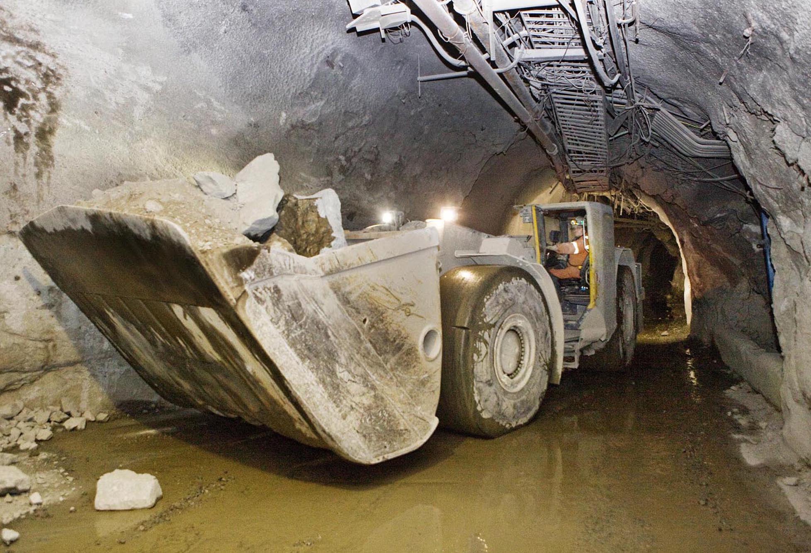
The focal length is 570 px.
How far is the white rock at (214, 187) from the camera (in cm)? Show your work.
Endpoints: (192, 178), (236, 188)
Actual size ≈ 26.2 cm
Apparent size = √((236 − 192)² + (188 − 178)²) = 45 px
Depth = focal length × actual size / apparent size = 570 × 26.2 / 45 = 331.9 cm
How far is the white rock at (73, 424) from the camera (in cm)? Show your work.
Endpoints: (62, 424), (86, 423)
Actual size ≈ 18.5 cm
Apparent size = √((86 − 62)² + (424 − 423)²) = 24 px
Depth = focal length × actual size / apparent size = 570 × 18.5 / 24 = 439.4 cm
